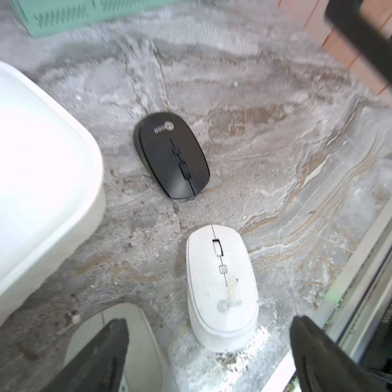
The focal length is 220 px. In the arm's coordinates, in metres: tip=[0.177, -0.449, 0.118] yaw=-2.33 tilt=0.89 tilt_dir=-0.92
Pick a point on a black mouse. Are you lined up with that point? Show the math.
Black mouse: pixel (172, 155)
Spot straight below the gripper: (187, 314)
Offset right in the picture ≈ -0.021 m
Offset up in the picture ≈ 0.129 m
Picture right, in the arm's axes = (cos(yaw), sin(yaw)) = (cos(-2.33), sin(-2.33)) = (-0.688, -0.725)
Picture up, in the arm's axes = (-sin(yaw), cos(yaw)) = (0.725, -0.688)
Move = offset right · picture right + offset up · picture up = -0.021 · (-0.688, -0.725) + 0.129 · (0.725, -0.688) = (0.108, -0.074) m
New position = tip + move = (0.177, -0.449) + (0.108, -0.074) = (0.285, -0.523) m
Distance to move = √(0.108² + (-0.074)²) = 0.131 m
Lined up (within 0.02 m)? 0.131 ≥ 0.02, so no
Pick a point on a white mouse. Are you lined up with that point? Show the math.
White mouse: pixel (221, 288)
Spot straight below the gripper: (187, 314)
Offset right in the picture ≈ 0.025 m
Offset up in the picture ≈ 0.018 m
Picture right, in the arm's axes = (cos(yaw), sin(yaw)) = (cos(-2.33), sin(-2.33)) = (-0.688, -0.725)
Picture up, in the arm's axes = (-sin(yaw), cos(yaw)) = (0.725, -0.688)
Move = offset right · picture right + offset up · picture up = 0.025 · (-0.688, -0.725) + 0.018 · (0.725, -0.688) = (-0.004, -0.031) m
New position = tip + move = (0.177, -0.449) + (-0.004, -0.031) = (0.173, -0.480) m
Distance to move = √((-0.004)² + (-0.031)²) = 0.031 m
Lined up (within 0.02 m)? 0.031 ≥ 0.02, so no
